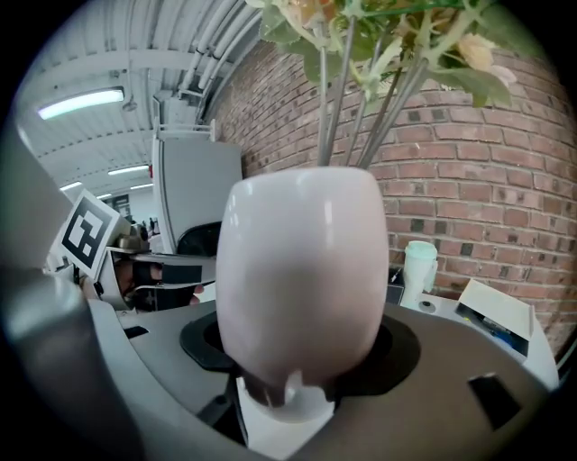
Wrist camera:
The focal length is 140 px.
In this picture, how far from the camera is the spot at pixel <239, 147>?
810 millimeters
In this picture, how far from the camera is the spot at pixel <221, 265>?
65 millimeters
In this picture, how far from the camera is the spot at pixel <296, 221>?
52 millimeters
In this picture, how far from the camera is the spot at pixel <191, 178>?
632 millimeters
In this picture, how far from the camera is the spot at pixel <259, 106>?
691 millimeters
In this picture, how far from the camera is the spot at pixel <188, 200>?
638 millimeters
